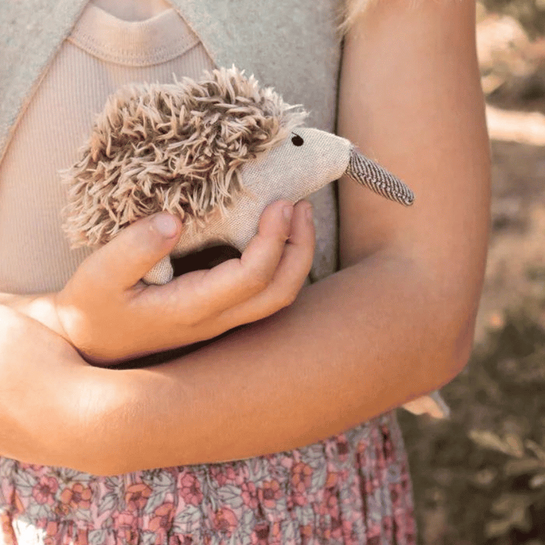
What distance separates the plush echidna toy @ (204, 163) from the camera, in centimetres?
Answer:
60.3 cm.
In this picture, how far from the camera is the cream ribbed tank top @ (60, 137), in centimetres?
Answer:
69.4 cm.
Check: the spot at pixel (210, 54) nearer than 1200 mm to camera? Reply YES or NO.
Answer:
YES.
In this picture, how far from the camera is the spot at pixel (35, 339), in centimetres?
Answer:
63.6 cm.
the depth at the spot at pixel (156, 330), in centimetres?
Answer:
62.8 cm.
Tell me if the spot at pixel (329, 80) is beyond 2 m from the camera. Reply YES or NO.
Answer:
NO.
